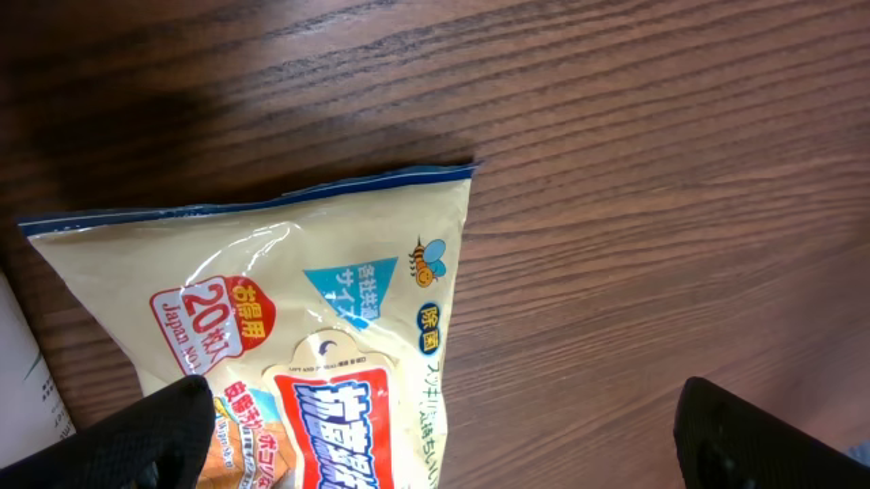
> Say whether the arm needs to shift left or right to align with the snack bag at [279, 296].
left
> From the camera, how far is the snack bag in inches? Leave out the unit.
5.7
